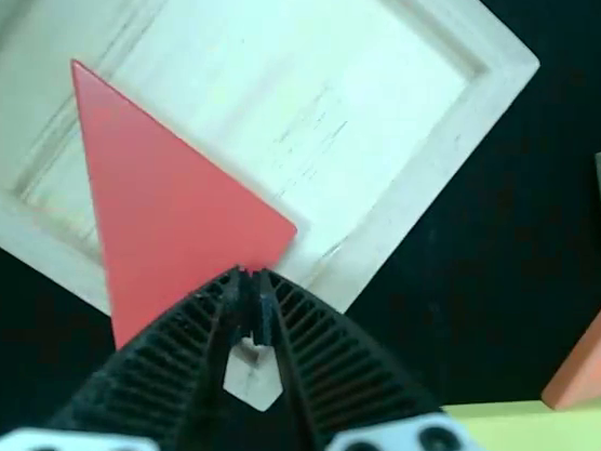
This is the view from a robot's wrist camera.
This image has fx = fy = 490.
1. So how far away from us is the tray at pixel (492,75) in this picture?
~5.3 inches
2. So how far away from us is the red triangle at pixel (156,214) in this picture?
~5.1 inches
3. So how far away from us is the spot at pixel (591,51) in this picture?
~5.6 inches
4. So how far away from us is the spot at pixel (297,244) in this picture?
~5.5 inches
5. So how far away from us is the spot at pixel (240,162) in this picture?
~5.2 inches
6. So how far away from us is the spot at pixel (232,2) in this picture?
~4.9 inches
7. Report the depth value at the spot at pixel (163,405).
~3.3 inches
